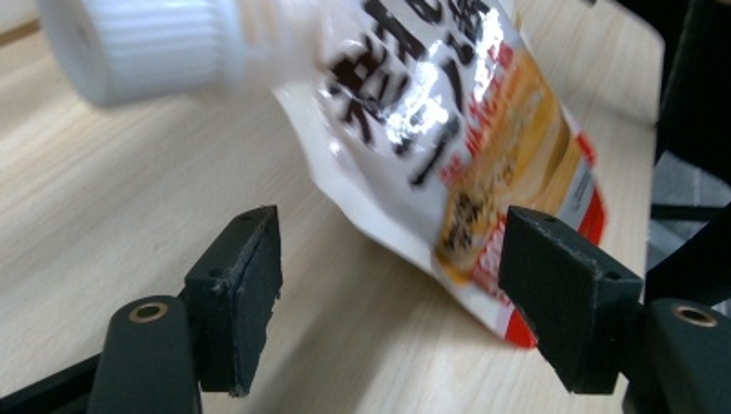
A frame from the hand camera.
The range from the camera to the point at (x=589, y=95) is 26.3 cm.
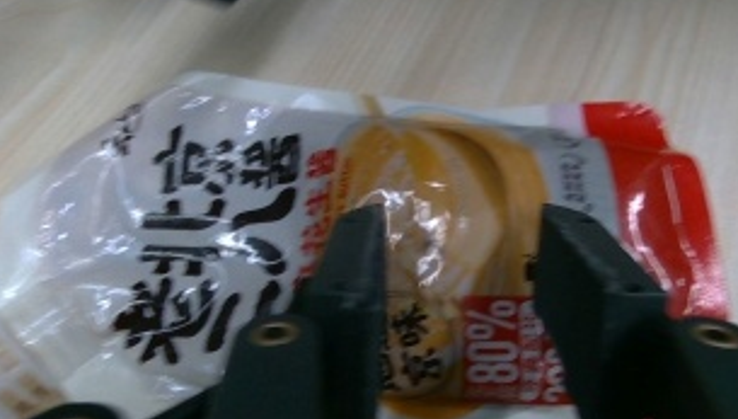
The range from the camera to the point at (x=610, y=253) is 7.6 cm.
